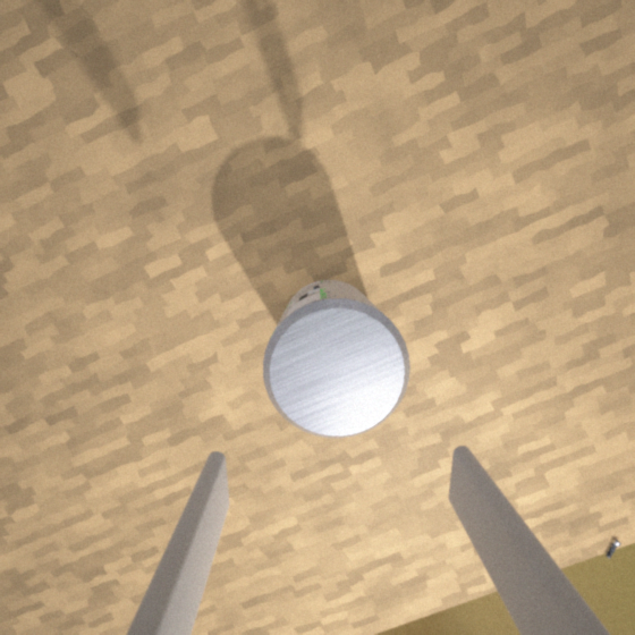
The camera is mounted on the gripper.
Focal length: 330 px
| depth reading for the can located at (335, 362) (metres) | 0.158 |
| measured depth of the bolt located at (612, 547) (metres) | 0.307 |
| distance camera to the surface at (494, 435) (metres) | 0.288 |
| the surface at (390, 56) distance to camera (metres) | 0.229 |
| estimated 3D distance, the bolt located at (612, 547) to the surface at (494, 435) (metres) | 0.166 |
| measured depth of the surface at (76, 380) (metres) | 0.277 |
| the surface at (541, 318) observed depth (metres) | 0.267 |
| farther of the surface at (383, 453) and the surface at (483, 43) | surface at (383, 453) |
